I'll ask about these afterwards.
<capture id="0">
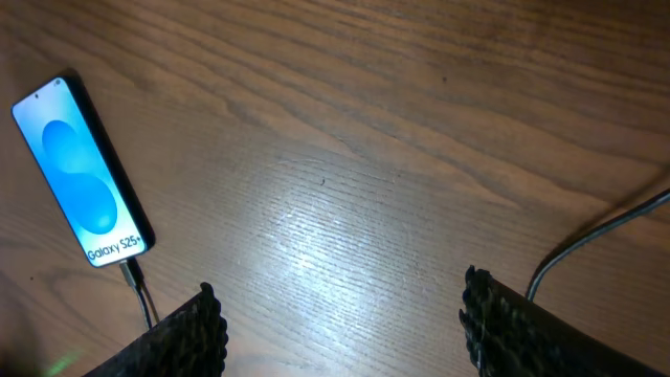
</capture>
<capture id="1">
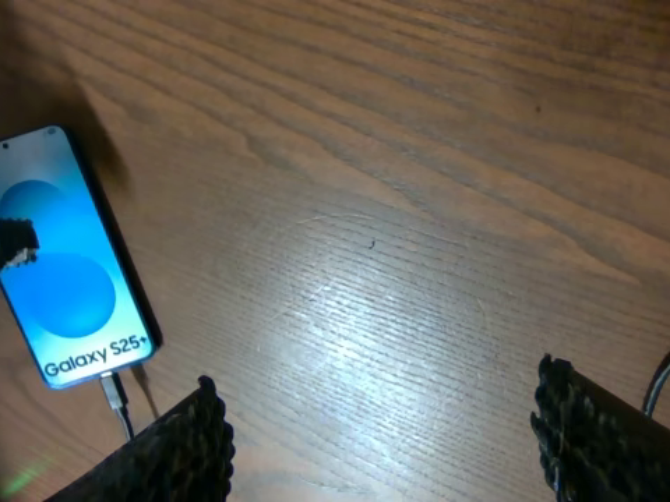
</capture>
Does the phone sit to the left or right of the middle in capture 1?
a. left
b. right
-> a.
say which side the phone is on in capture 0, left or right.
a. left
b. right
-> a.
